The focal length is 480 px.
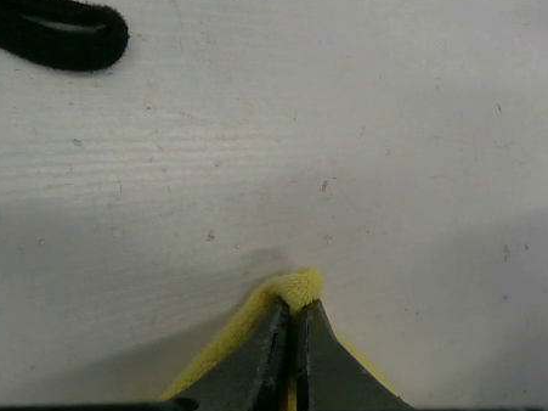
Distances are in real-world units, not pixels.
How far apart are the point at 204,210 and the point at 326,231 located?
0.143 feet

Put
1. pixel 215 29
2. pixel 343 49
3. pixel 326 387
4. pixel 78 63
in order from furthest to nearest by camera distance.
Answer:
1. pixel 343 49
2. pixel 215 29
3. pixel 78 63
4. pixel 326 387

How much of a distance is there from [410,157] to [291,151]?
0.053 meters

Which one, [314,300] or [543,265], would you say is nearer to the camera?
[314,300]

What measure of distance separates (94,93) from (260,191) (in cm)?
5.5

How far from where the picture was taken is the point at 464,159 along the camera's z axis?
7.71 inches

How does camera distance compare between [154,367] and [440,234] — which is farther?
[440,234]

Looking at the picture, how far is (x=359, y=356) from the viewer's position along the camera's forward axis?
0.167 m

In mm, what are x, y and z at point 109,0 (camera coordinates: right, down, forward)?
(-45, -56, 138)

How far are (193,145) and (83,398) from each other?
76 mm

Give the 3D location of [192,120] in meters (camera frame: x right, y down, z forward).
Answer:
(-0.024, -0.025, 0.146)

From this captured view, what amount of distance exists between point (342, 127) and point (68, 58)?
8.7 cm

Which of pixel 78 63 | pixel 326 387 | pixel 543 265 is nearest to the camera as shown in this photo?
pixel 326 387

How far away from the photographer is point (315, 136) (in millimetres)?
164

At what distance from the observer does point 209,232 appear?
14.6 centimetres

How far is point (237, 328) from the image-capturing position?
146mm

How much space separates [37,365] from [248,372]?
0.220 ft

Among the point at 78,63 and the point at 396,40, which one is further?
the point at 396,40

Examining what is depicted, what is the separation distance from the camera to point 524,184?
213mm

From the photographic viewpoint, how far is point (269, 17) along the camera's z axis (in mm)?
159

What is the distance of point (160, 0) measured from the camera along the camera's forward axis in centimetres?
14.4

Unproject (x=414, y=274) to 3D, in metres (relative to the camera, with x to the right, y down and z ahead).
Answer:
(0.056, 0.027, 0.181)

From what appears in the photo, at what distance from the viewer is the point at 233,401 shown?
2.92 inches
